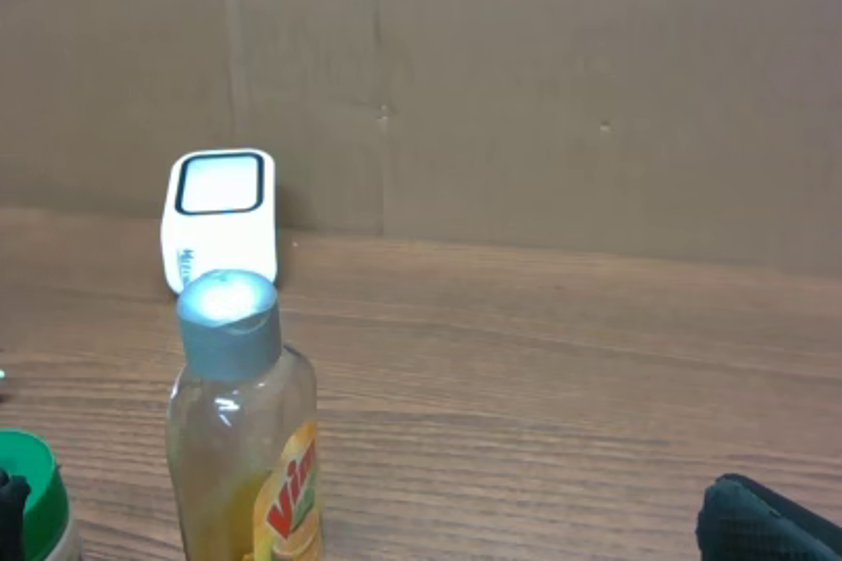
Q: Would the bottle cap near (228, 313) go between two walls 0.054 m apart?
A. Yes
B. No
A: A.
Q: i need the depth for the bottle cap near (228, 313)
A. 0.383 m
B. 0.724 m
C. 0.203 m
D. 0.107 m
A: C.
